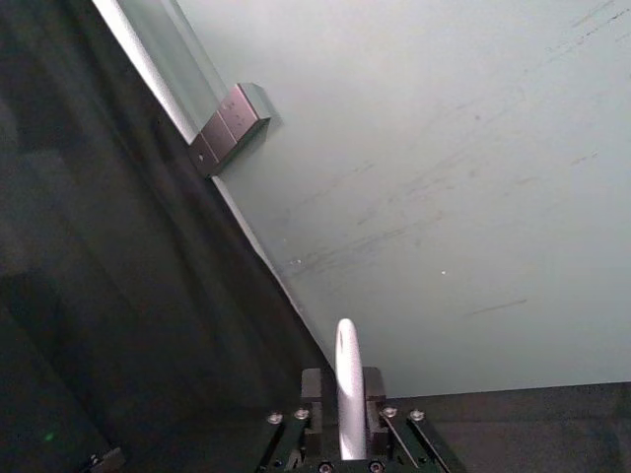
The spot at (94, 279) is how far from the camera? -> 84.1 centimetres
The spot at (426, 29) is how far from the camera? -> 57.1 centimetres
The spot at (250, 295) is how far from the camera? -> 95.7 centimetres
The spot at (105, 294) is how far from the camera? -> 84.7 centimetres
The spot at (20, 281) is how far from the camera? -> 76.9 centimetres
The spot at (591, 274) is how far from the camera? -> 56.8 centimetres
